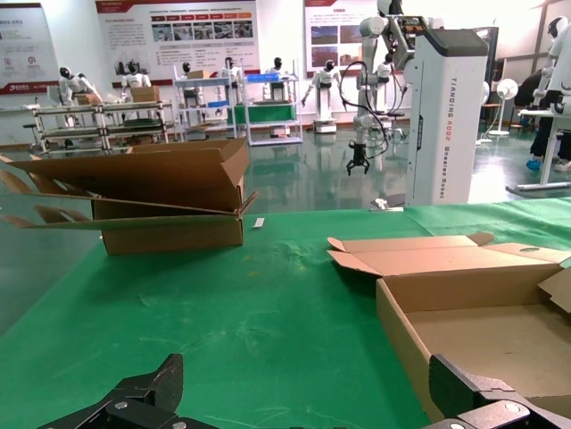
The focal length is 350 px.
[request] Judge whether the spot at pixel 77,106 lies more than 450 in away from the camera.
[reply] no
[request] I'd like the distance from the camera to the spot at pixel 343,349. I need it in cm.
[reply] approx. 39.1 cm
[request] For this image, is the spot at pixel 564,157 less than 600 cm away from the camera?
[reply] yes
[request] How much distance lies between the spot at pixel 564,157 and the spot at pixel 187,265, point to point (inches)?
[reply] approx. 189.2 in
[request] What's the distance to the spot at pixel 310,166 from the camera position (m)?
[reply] approx. 4.467 m
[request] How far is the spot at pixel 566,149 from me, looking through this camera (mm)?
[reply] approx. 3842 mm
